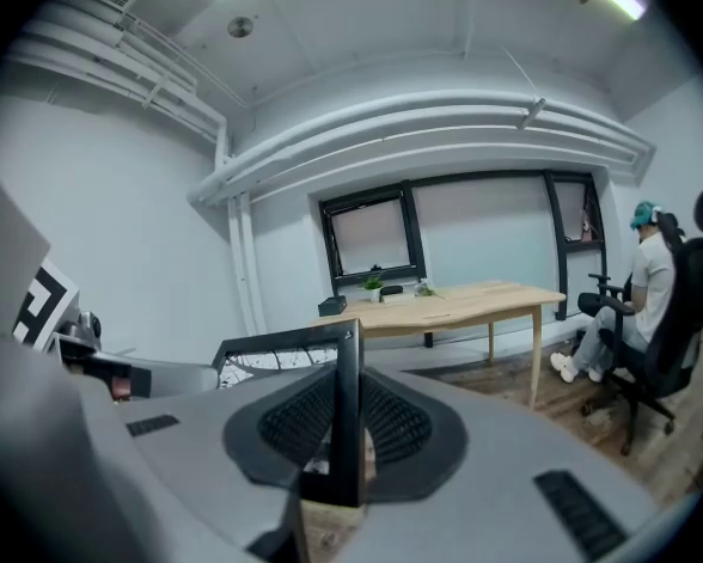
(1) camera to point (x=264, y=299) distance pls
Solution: approx. 6.0 ft
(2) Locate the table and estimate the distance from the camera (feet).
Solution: (x=457, y=303), 2.9 ft
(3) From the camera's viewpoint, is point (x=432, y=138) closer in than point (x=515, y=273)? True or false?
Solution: true
